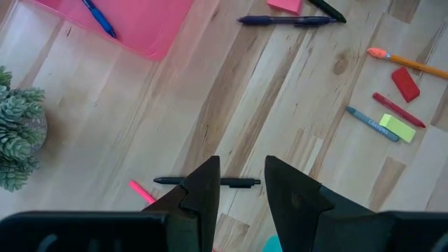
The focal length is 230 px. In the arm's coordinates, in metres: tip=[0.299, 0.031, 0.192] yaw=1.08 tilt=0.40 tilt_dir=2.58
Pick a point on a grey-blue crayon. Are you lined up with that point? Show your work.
Grey-blue crayon: at (371, 124)
Going straight down, the gripper lands at: (228, 150)
Offset right in the picture ≈ 0.205 m
Offset up in the picture ≈ 0.036 m
Picture right, in the arm's axes = (cos(yaw), sin(yaw)) = (cos(1.08), sin(1.08)) = (0.471, 0.882)
Picture up, in the arm's axes = (-sin(yaw), cos(yaw)) = (-0.882, 0.471)
Move = offset right × picture right + offset up × picture up = 0.205 × (0.471, 0.882) + 0.036 × (-0.882, 0.471) = (0.065, 0.198) m
Goal = tip + move = (0.299, 0.031) + (0.065, 0.198) = (0.364, 0.229) m
Distance to move = √(0.065² + 0.198²) = 0.208 m
Lined up (within 0.02 m)? 0.208 ≥ 0.02, so no
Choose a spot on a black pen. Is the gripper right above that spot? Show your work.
Black pen: at (238, 183)
Going straight down, the gripper lands at: (228, 150)
Offset right in the picture ≈ 0.013 m
Offset up in the picture ≈ -0.046 m
Picture right, in the arm's axes = (cos(yaw), sin(yaw)) = (cos(1.08), sin(1.08)) = (0.471, 0.882)
Picture up, in the arm's axes = (-sin(yaw), cos(yaw)) = (-0.882, 0.471)
Move = offset right × picture right + offset up × picture up = 0.013 × (0.471, 0.882) + (-0.046) × (-0.882, 0.471) = (0.047, -0.010) m
Goal = tip + move = (0.299, 0.031) + (0.047, -0.010) = (0.346, 0.021) m
Distance to move = √(0.047² + (-0.010)²) = 0.048 m
Lined up (within 0.02 m)? 0.048 ≥ 0.02, so no
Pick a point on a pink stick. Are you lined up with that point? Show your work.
Pink stick: at (141, 189)
Going straight down, the gripper lands at: (228, 150)
Offset right in the picture ≈ -0.121 m
Offset up in the picture ≈ -0.054 m
Picture right, in the arm's axes = (cos(yaw), sin(yaw)) = (cos(1.08), sin(1.08)) = (0.471, 0.882)
Picture up, in the arm's axes = (-sin(yaw), cos(yaw)) = (-0.882, 0.471)
Move = offset right × picture right + offset up × picture up = -0.121 × (0.471, 0.882) + (-0.054) × (-0.882, 0.471) = (-0.009, -0.132) m
Goal = tip + move = (0.299, 0.031) + (-0.009, -0.132) = (0.290, -0.101) m
Distance to move = √((-0.009)² + (-0.132)²) = 0.132 m
Lined up (within 0.02 m)? 0.132 ≥ 0.02, so no
